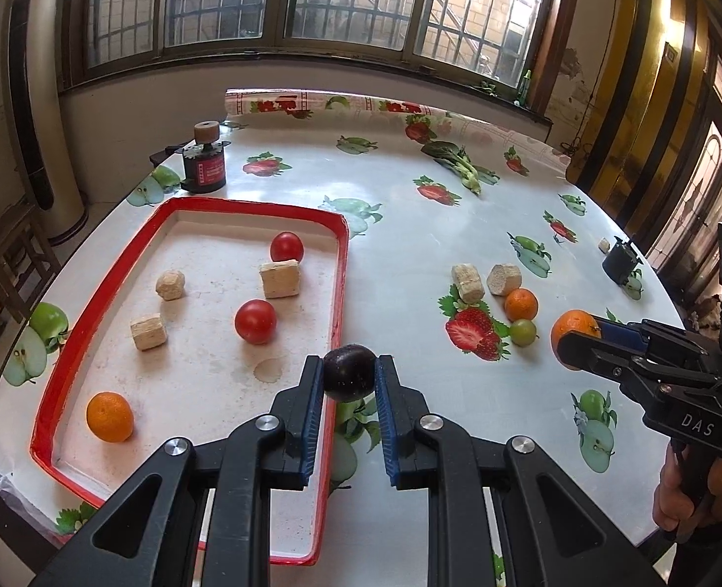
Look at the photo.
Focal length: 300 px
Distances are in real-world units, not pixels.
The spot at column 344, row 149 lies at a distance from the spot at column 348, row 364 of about 0.489 meters.
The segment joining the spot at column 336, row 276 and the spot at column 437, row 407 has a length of 0.147 meters.
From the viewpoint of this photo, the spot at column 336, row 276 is 0.283 meters away.
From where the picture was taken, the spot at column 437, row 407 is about 0.215 meters away.
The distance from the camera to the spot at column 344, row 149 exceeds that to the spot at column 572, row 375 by 0.257 meters.
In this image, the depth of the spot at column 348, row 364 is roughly 0.121 meters.
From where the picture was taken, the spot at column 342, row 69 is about 1.064 meters away.
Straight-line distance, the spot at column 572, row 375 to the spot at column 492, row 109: 1.373 meters.
